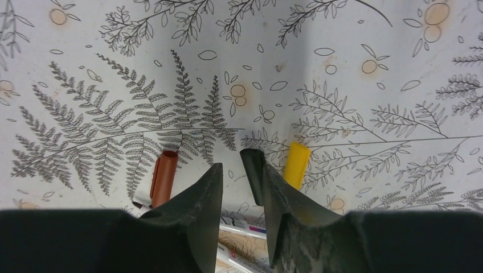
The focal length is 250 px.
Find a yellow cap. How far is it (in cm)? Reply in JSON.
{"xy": [297, 164], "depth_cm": 15.8}
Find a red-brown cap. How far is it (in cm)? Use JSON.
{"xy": [163, 176], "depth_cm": 15.8}
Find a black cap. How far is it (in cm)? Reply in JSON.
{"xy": [252, 170], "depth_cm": 16.0}
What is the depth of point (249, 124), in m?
0.157
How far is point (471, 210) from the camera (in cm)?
18.2
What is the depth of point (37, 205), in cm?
17.9
